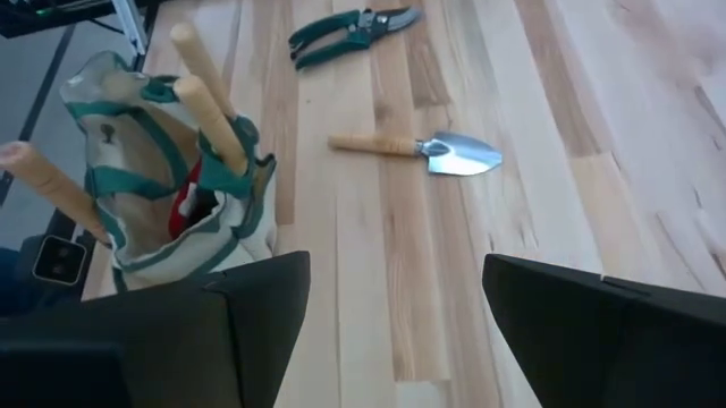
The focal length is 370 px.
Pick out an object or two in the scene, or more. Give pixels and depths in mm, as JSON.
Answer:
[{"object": "bag", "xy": [170, 210], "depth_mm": 276}, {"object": "shears", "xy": [348, 27], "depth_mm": 446}, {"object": "trowel", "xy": [419, 147], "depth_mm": 361}]

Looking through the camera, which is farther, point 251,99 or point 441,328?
point 251,99

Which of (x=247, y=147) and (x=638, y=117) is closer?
(x=247, y=147)

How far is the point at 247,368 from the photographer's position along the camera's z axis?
0.070 meters

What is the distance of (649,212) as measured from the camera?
0.300m

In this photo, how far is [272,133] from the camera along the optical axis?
0.414 m

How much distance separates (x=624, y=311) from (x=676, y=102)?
0.381 meters

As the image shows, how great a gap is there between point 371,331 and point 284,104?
274mm

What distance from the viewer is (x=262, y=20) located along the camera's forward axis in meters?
0.500

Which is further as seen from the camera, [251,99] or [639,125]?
[251,99]

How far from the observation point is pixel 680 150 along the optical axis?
31.5 centimetres

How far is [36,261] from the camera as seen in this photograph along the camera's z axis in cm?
33.8

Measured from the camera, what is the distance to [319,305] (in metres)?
0.323

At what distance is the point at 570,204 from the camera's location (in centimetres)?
31.5

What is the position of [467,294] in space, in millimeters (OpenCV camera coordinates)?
(86, 73, 302)

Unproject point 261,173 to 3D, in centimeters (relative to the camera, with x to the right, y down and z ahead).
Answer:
(-7.5, -2.3, 26.8)

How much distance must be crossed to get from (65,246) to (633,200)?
533mm

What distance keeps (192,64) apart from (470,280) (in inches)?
10.41
